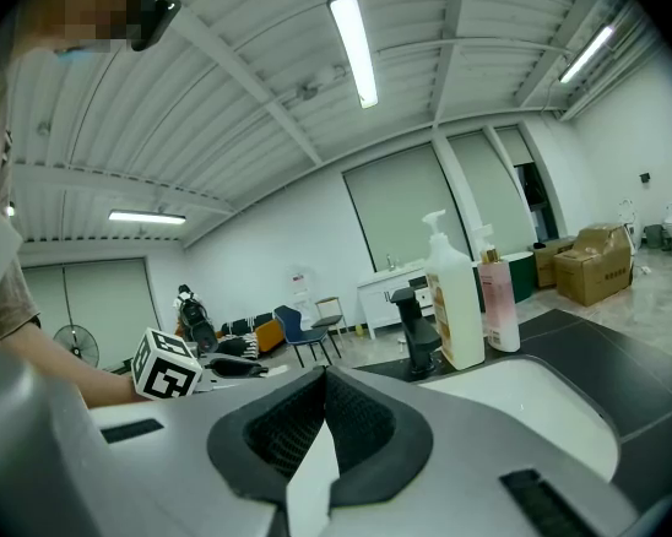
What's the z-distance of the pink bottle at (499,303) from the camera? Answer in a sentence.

It's roughly 0.29 meters from the lens.

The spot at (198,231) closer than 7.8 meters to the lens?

yes

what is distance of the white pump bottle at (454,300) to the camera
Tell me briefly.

Approximately 0.30 meters.

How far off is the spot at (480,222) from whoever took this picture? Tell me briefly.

Looks like 2.39 meters.

